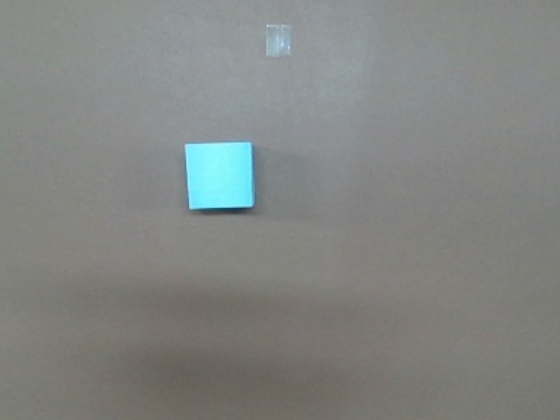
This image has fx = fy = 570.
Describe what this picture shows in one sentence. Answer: A light blue square object sits on a plain brownish-grey surface, with a small, shiny, clear patch near the top.
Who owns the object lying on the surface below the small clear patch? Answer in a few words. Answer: Can't tell from the photo.
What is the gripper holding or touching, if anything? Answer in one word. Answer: Nothing
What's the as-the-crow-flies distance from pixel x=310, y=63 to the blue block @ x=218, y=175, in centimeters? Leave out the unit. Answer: 15.0
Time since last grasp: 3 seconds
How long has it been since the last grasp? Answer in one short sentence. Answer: It has been 3 seconds since the last grasp.
